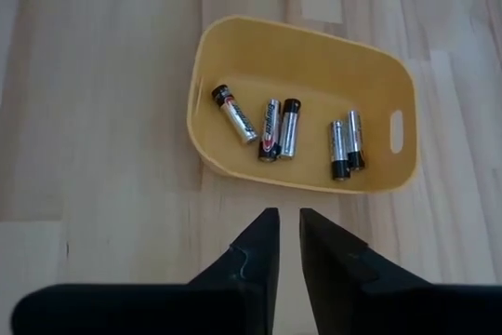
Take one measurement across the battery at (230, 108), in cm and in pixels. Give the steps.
Actual size ≈ 5.0 cm
Opposite edges: (216, 87), (252, 141)
Size in the image = sqrt((252 - 216)^2 + (141 - 87)^2) = 65 px
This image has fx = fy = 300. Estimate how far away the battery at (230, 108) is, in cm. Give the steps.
Depth = focal length * actual size / size in the image = 300 * 5.0 / 65 = 23.1 cm
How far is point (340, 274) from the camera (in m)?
0.07
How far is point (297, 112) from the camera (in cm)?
24.7
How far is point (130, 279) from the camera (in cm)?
20.2
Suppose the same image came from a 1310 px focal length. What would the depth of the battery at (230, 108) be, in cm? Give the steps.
Depth = focal length * actual size / size in the image = 1310 * 5.0 / 65 = 100.8 cm
